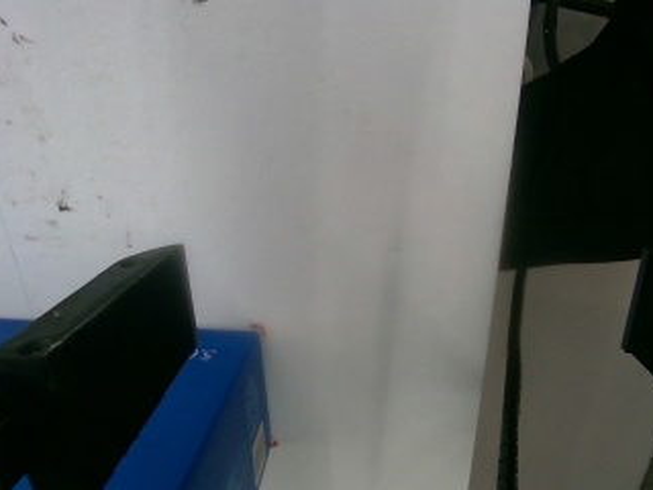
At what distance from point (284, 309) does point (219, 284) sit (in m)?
0.042

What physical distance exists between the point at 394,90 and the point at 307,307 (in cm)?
13.6

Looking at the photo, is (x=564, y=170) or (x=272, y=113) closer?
(x=272, y=113)

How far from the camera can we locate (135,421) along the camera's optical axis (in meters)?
0.082

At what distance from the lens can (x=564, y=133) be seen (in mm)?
338

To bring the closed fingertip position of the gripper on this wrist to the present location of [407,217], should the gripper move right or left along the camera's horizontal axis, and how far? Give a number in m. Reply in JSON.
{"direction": "right", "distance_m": 0.026}

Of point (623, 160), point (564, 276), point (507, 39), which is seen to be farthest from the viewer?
point (564, 276)

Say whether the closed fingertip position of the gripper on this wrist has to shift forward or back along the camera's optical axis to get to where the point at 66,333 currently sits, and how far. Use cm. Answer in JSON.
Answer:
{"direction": "back", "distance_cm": 4.5}

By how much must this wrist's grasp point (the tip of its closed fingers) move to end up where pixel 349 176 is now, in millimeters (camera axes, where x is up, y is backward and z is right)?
(44, -131, -6)

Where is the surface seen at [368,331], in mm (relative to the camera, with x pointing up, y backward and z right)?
(-54, -275, 26)

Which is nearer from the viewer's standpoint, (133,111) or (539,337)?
(133,111)

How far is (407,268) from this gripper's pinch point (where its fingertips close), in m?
0.148

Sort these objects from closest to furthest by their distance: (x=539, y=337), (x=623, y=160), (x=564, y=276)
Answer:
1. (x=623, y=160)
2. (x=564, y=276)
3. (x=539, y=337)

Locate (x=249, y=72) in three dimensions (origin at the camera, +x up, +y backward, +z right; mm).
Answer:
(88, -230, -39)

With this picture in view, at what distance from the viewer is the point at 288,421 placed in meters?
0.308

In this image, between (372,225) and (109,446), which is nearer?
(109,446)

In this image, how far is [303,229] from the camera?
0.256m

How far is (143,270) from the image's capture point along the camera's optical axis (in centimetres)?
8.5

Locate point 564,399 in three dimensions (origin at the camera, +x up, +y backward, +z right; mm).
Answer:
(-364, -996, 561)

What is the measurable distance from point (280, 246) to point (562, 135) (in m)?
0.245

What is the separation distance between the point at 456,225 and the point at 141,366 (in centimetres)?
19.5

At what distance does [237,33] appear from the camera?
224mm

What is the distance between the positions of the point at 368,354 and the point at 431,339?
4.1cm

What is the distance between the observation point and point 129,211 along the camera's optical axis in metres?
0.265

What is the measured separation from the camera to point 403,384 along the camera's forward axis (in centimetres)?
28.6

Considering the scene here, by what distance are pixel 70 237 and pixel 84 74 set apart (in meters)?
0.096

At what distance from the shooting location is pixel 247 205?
25.5 centimetres
